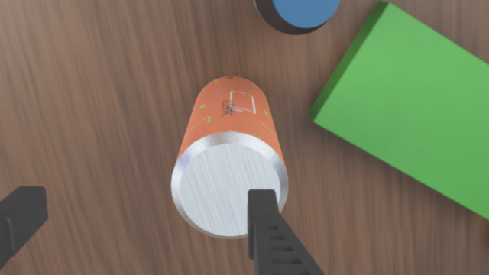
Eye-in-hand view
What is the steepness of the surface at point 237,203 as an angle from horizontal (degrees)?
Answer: 0
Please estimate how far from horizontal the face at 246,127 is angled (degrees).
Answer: 90
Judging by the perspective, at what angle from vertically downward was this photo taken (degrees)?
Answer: 18
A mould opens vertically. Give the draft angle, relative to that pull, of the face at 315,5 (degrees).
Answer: 90
